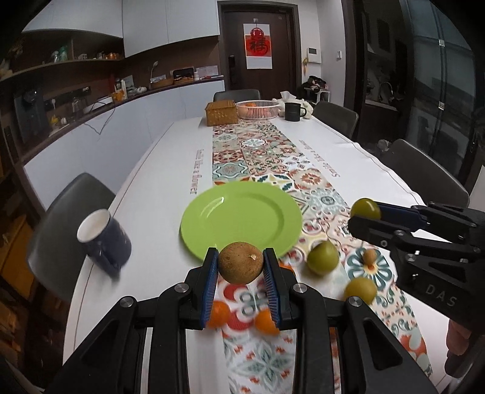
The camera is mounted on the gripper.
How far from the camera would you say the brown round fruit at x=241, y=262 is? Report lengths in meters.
About 0.093 m
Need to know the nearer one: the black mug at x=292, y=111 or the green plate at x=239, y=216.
The green plate
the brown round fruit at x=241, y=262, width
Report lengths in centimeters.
About 2.5 cm
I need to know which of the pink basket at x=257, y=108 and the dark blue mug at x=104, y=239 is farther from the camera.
The pink basket
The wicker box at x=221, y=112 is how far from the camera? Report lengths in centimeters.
About 84.6 cm
